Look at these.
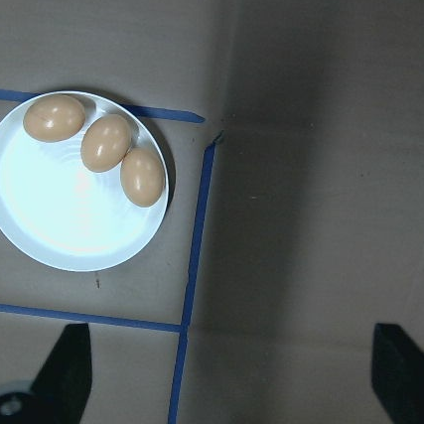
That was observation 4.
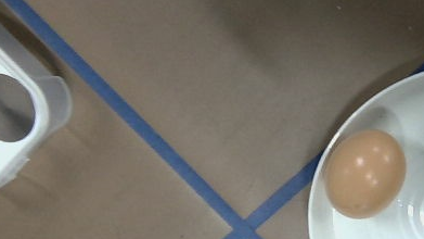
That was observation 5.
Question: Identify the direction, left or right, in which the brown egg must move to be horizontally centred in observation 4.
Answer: right

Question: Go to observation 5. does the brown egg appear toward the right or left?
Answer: right

